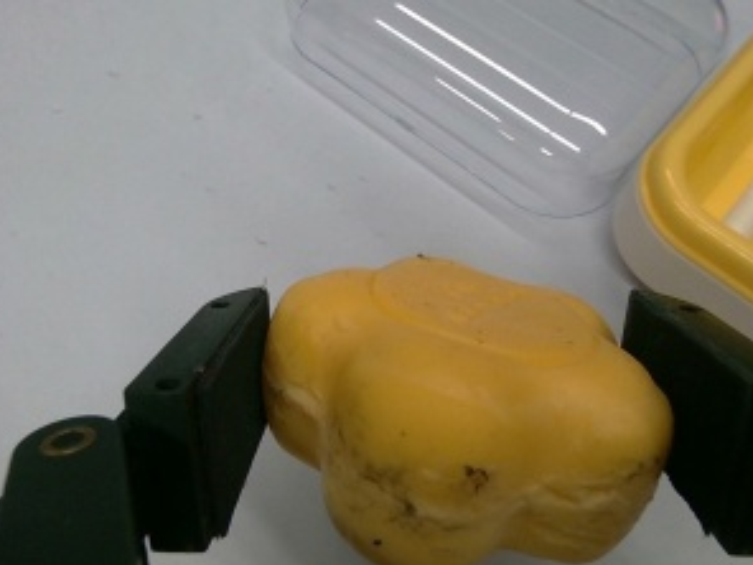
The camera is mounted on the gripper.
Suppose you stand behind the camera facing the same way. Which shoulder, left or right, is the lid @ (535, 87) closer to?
right
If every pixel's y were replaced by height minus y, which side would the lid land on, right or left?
right
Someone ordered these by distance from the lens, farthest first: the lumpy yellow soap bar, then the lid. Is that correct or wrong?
wrong
